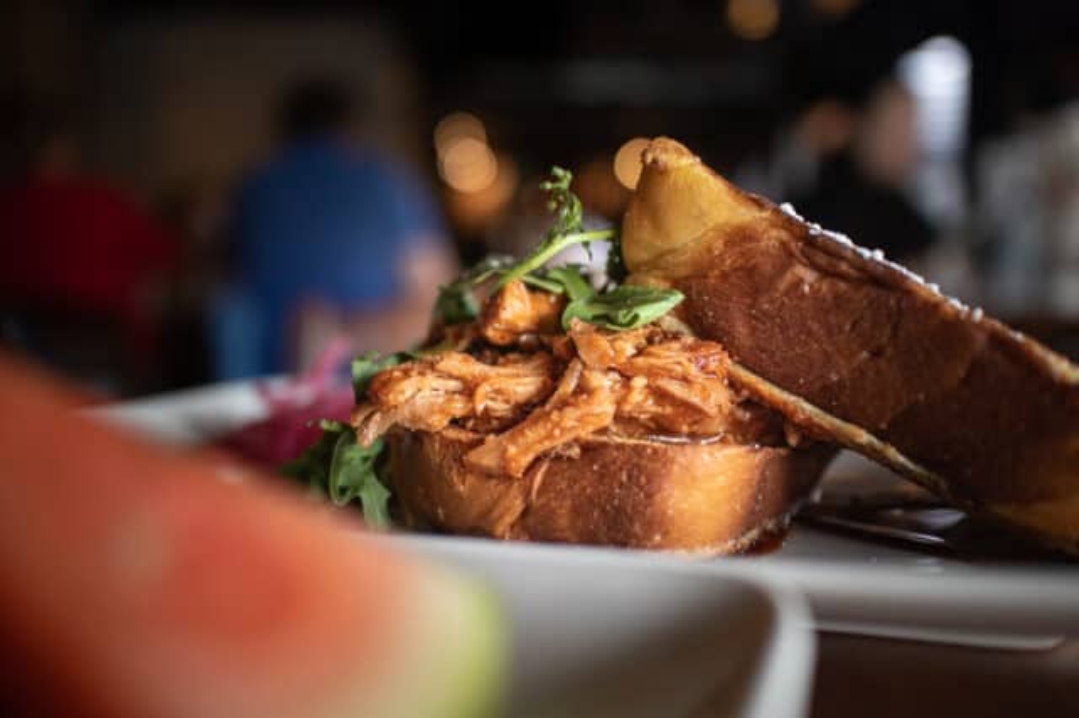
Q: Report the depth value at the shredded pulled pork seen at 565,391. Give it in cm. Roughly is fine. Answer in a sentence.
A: Relative to the camera, the shredded pulled pork seen at 565,391 sits at a depth of 33 centimeters.
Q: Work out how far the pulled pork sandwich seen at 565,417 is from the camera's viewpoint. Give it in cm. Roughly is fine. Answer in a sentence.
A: In this image, the depth of the pulled pork sandwich seen at 565,417 is roughly 33 centimeters.
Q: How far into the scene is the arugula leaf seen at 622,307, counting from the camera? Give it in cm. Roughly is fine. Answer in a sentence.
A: The camera is separated from the arugula leaf seen at 622,307 by 34 centimeters.
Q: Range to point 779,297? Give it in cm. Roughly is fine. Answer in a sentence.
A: Measured from the camera, point 779,297 is 34 centimeters away.
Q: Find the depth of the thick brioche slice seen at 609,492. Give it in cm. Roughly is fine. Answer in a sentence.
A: The camera sees the thick brioche slice seen at 609,492 at a depth of 34 centimeters.
